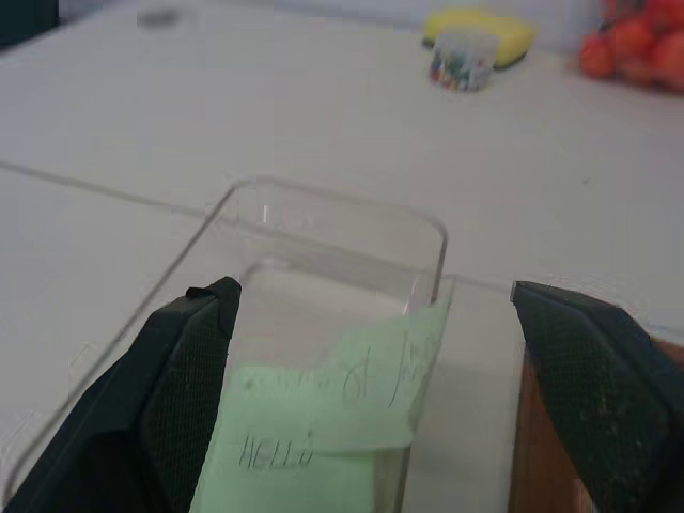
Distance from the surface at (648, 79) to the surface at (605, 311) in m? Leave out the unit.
0.472
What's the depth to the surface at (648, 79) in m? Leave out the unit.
0.416
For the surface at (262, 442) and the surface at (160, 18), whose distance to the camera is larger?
surface at (160, 18)
